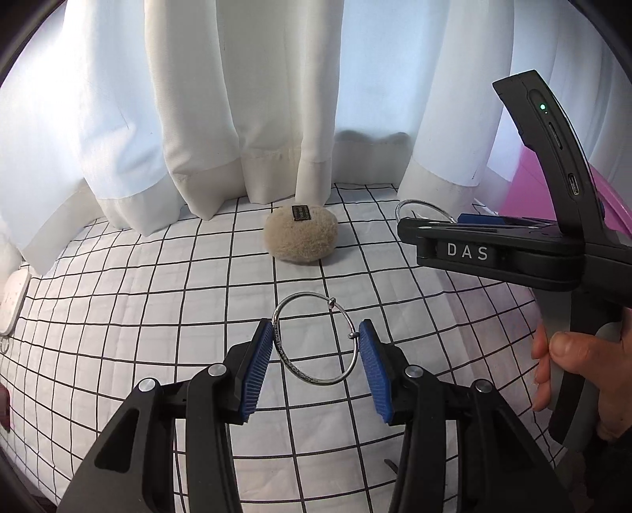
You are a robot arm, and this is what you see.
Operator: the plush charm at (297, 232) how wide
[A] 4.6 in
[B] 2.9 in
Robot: B
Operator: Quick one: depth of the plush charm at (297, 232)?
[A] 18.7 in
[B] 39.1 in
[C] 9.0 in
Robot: C
